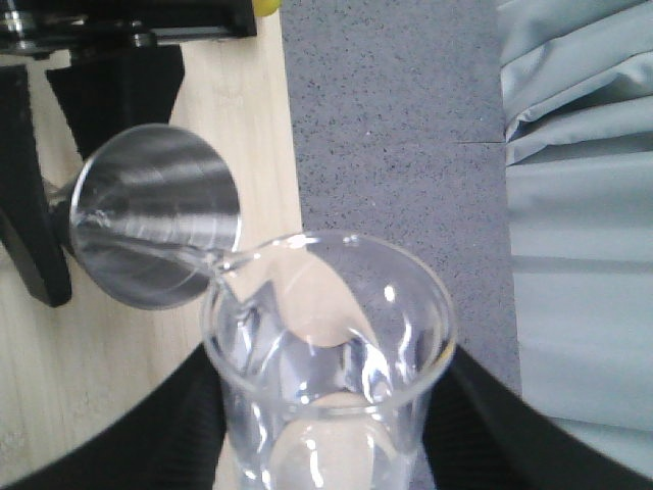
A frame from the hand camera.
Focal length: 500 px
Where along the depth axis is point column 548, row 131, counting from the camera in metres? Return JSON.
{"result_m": 0.524}
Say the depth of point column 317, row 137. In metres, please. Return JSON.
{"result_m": 0.373}
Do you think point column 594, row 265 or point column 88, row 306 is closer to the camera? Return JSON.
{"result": "point column 88, row 306"}
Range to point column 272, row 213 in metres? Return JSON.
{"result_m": 0.321}
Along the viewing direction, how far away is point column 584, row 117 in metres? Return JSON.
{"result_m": 0.495}
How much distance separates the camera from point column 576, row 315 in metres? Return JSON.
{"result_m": 0.561}
